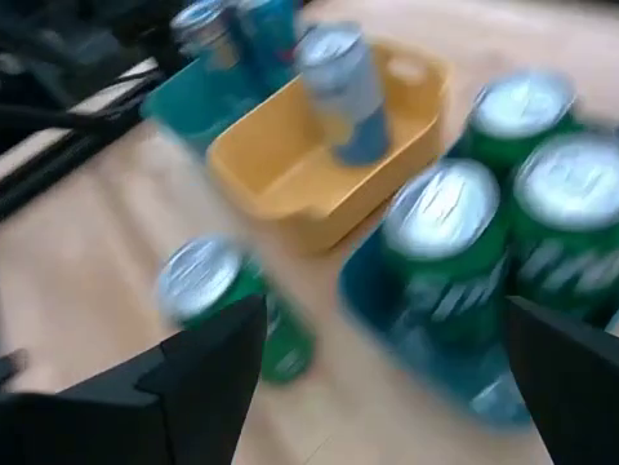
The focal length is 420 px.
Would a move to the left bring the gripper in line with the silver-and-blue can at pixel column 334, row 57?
yes
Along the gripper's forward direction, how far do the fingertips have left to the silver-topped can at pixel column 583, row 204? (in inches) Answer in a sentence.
Projected onto the approach axis, the distance from the fingertips to the silver-topped can at pixel column 583, row 204 comes to 3.6 in.
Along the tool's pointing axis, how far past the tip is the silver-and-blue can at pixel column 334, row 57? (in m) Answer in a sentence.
The axial distance from the jaws to the silver-and-blue can at pixel column 334, row 57 is 0.264 m.
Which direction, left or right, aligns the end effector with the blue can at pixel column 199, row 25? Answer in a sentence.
Compared with the jaws, the blue can at pixel column 199, row 25 is off to the left.
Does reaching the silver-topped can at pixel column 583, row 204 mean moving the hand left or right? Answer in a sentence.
To center on the silver-topped can at pixel column 583, row 204, the arm must translate right.
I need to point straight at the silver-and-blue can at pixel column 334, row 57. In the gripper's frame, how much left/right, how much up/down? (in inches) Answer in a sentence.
To line the gripper up with the silver-and-blue can at pixel column 334, row 57 in its own frame, it should move 0.8 in to the left and 2.8 in up.
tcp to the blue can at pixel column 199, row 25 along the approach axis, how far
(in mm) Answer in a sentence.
The forward offset of the blue can at pixel column 199, row 25 from the gripper's fingertips along the gripper's axis is 381 mm.
